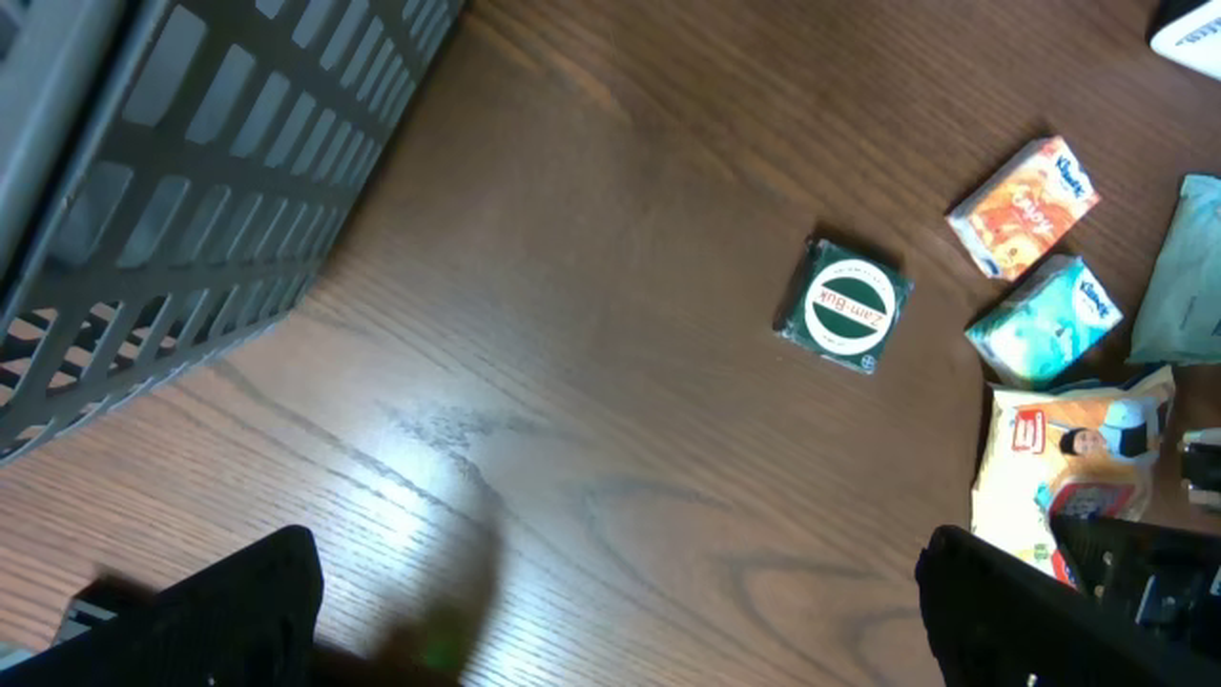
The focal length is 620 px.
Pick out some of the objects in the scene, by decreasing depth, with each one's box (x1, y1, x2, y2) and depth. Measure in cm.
yellow snack packet: [971, 366, 1175, 584], 39.2 cm
teal tissue packet: [965, 256, 1124, 389], 36.7 cm
dark green square box: [778, 240, 912, 374], 36.3 cm
orange tissue packet: [946, 135, 1101, 281], 36.1 cm
gray plastic basket: [0, 0, 464, 464], 17.4 cm

